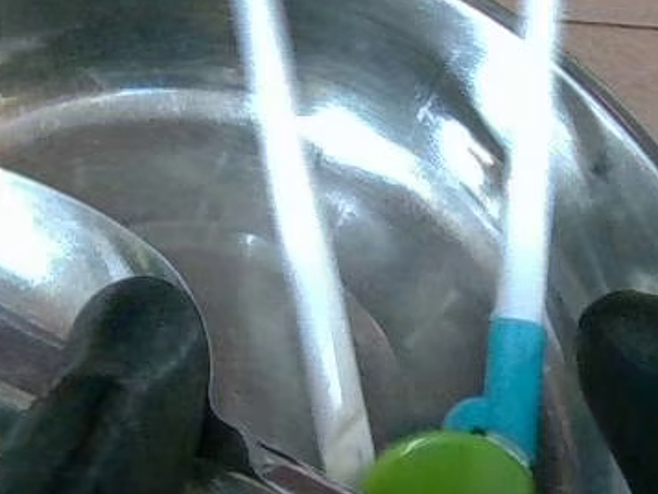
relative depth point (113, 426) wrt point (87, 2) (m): -0.07
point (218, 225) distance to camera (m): 0.15
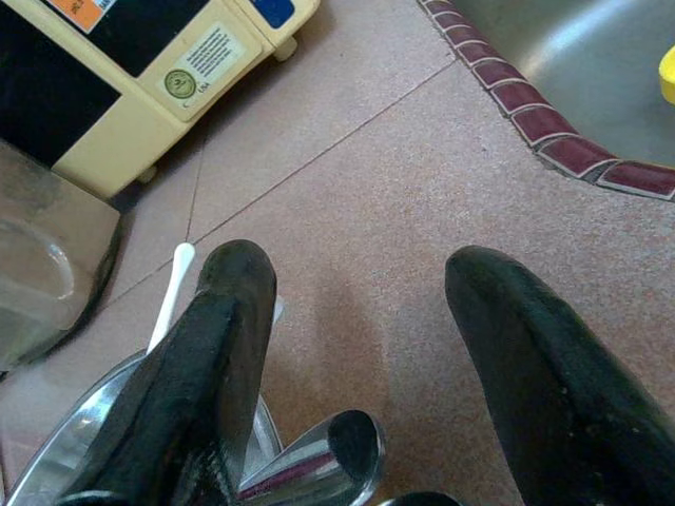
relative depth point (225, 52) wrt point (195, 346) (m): 0.19
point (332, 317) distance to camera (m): 0.15
